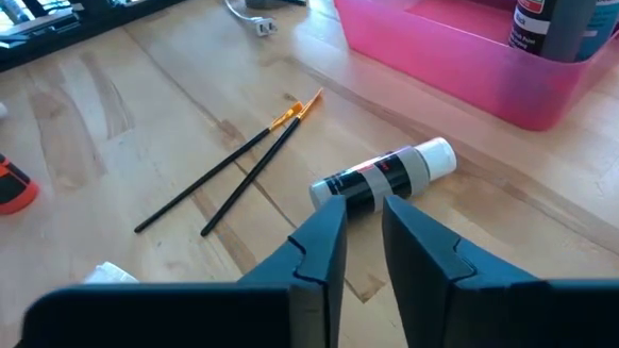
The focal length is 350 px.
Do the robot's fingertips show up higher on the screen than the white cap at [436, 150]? no
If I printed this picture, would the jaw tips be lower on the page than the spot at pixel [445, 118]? yes
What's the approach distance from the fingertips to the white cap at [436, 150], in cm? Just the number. 12.4
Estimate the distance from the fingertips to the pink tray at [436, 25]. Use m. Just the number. 0.216
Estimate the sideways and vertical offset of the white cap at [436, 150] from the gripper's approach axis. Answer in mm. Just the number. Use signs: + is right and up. (+55, -25)
